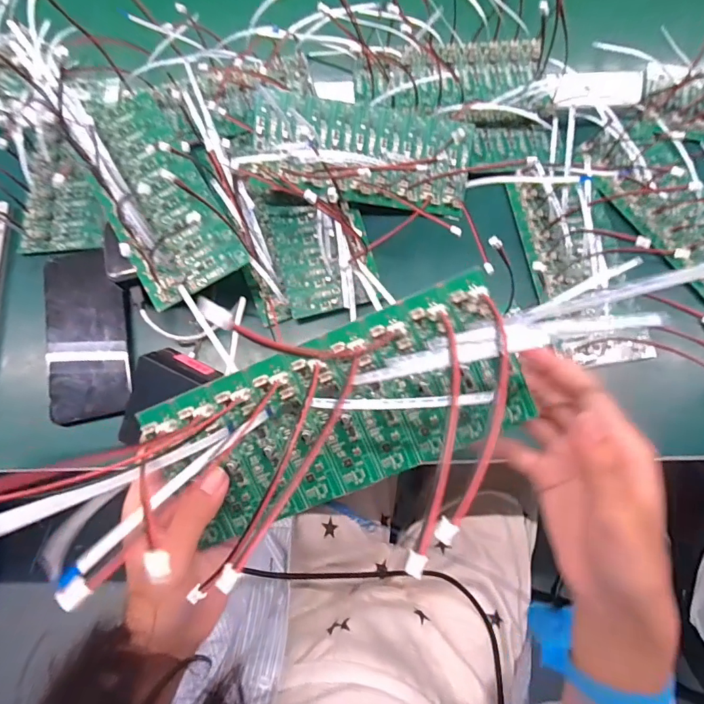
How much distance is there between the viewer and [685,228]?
15.84 inches

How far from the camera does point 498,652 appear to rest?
1.528 ft

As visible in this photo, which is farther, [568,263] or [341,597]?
[341,597]

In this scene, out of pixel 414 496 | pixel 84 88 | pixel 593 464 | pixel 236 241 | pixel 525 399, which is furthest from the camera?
pixel 414 496

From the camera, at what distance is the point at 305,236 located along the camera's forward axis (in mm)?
408

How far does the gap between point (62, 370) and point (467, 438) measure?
13.53 inches

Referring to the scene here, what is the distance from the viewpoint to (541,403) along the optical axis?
259mm

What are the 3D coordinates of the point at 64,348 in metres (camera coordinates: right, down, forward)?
(-0.252, -0.003, 0.389)

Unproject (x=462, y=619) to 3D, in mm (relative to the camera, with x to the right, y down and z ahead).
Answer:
(117, 283, 469)

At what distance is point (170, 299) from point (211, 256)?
4.7 cm

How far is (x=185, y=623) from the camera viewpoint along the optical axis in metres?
0.233

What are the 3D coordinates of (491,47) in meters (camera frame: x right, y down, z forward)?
(0.144, -0.315, 0.459)

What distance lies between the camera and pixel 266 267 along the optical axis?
1.224 ft

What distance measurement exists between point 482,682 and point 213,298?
0.458 meters

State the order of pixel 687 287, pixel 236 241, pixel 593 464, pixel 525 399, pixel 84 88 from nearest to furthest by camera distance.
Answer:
pixel 593 464 → pixel 525 399 → pixel 236 241 → pixel 687 287 → pixel 84 88

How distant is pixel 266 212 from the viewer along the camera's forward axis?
418 millimetres

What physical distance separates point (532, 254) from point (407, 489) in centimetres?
34.5

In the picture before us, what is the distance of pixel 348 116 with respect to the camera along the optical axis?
1.299 ft

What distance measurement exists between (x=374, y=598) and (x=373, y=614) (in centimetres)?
3.5

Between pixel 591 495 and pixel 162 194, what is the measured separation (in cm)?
37.4

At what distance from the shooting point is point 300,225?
0.411 meters

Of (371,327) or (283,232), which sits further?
(283,232)
